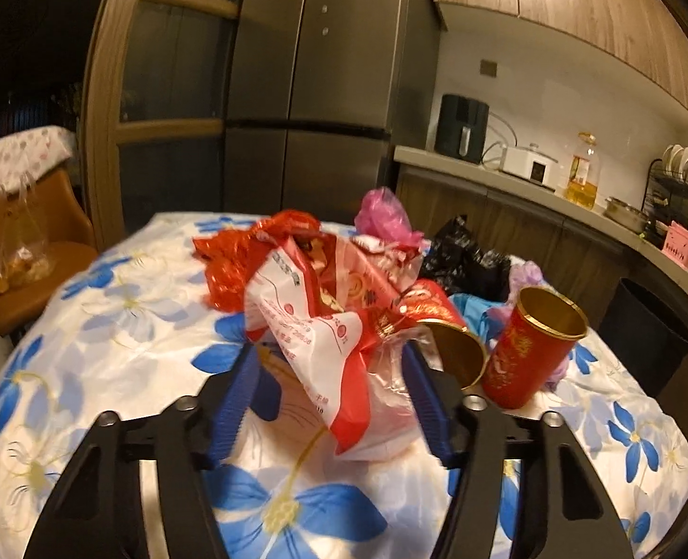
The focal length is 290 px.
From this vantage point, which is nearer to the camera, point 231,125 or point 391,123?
point 391,123

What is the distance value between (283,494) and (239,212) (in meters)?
1.207

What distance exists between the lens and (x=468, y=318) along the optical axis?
0.241m

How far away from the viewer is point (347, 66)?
0.733m

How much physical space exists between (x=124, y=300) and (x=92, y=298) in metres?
0.043

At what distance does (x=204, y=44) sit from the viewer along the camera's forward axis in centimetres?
80.5

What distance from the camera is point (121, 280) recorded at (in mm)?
239

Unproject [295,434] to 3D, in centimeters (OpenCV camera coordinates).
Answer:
(-2.7, 9.0, 14.8)

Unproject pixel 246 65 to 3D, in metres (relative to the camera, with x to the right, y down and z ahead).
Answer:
(-0.379, -0.859, 0.871)

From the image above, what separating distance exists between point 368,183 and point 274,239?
773 mm

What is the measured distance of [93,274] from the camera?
0.831 feet

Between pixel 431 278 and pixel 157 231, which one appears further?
pixel 157 231

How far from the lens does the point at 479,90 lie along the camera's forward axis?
3.609 feet

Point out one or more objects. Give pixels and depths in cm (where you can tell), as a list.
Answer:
- red-and-white wrappers [314, 316]
- red-and-white wrapper bag [328, 353]: 12.6 cm
- floral-clothed table [111, 335]: 17.2 cm

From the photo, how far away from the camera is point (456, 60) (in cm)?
107.8

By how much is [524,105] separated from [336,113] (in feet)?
3.291

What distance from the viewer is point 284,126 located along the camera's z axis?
91.5cm

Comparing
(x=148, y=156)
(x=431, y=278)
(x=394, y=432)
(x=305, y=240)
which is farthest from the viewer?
(x=148, y=156)
